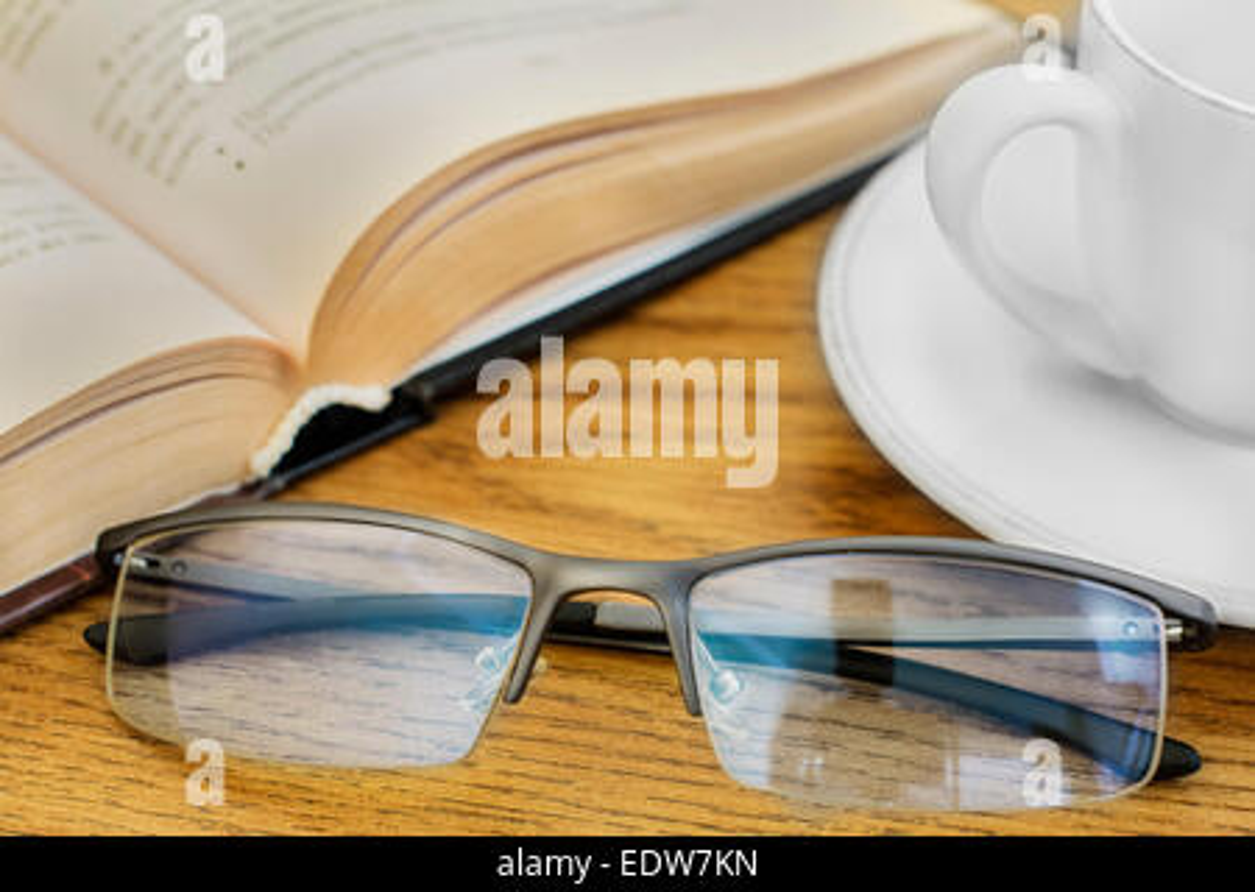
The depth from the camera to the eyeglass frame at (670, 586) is 33cm.
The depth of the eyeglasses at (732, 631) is 34cm.
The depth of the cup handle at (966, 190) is 33cm.
